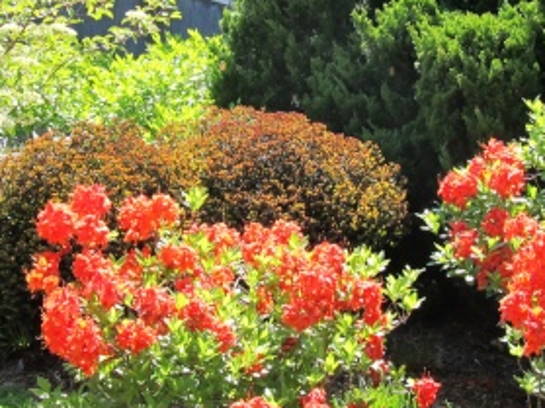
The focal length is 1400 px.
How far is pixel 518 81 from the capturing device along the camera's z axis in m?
5.39

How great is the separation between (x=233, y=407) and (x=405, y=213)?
2.26m

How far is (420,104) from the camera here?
5.88 metres

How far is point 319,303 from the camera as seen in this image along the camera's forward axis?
4.02m

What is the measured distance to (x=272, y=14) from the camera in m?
6.85

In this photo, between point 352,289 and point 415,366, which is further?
point 415,366

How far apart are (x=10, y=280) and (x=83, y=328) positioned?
2.02 m

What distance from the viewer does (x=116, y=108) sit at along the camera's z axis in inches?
289

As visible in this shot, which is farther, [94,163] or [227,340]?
[94,163]

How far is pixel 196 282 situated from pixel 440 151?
185cm

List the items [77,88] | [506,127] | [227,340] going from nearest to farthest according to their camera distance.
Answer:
[227,340] → [506,127] → [77,88]

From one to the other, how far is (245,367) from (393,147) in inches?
91.1

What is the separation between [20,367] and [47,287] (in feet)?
5.61

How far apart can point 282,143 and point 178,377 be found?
80.3 inches

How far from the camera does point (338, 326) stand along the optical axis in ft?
13.7

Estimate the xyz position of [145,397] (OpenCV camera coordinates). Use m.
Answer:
(-0.36, 0.55, 4.01)

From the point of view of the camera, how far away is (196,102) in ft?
24.5

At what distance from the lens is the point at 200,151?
5.89m

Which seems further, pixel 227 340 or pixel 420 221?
pixel 420 221

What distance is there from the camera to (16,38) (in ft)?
18.1

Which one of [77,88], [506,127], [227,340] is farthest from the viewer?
[77,88]

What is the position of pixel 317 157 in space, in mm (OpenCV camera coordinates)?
(187, -196, 5815)

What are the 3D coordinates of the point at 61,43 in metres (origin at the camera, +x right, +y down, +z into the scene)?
(-0.87, -0.66, 5.71)
